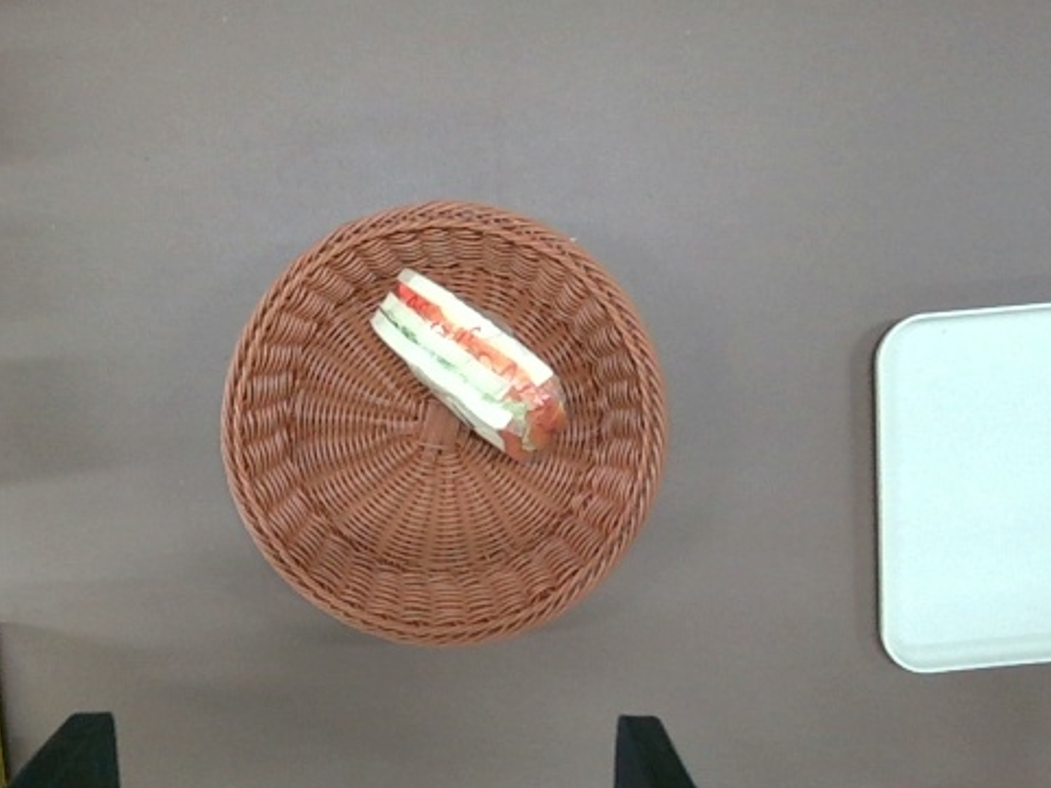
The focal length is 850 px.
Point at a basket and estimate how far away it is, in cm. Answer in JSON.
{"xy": [324, 514], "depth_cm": 60.7}
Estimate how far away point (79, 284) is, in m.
0.601
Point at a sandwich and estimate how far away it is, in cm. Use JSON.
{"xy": [470, 363], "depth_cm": 49.9}
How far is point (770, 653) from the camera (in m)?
0.634
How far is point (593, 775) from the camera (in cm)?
64.7
